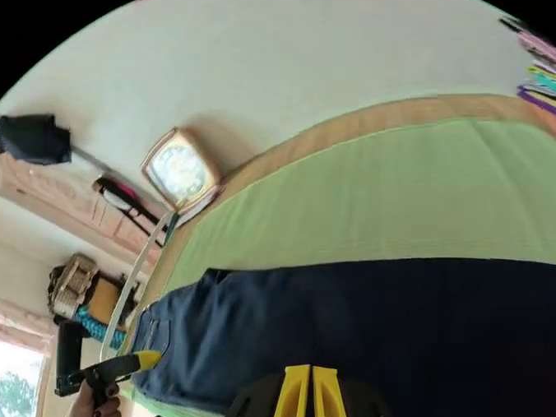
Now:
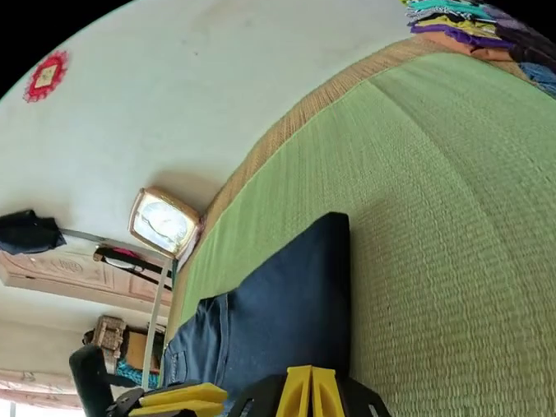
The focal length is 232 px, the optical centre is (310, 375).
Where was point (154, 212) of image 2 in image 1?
[175, 157]
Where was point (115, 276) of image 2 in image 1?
[106, 214]
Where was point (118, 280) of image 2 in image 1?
[106, 219]
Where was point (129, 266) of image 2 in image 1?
[125, 207]
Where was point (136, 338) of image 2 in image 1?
[104, 287]
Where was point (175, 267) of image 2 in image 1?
[174, 223]
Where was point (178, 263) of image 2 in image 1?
[178, 219]
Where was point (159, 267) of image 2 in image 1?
[156, 218]
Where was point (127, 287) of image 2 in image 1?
[113, 229]
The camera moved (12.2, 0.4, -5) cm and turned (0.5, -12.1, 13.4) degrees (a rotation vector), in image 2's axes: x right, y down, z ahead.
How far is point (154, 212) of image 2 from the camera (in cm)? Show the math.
Match in image 1: (175, 157)
Lens distortion: too large to triangulate
Depth by eye ≈ 77.9 cm
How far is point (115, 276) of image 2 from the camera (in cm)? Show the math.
Match in image 1: (106, 214)
Lens distortion: too large to triangulate
Depth by eye ≈ 134.0 cm
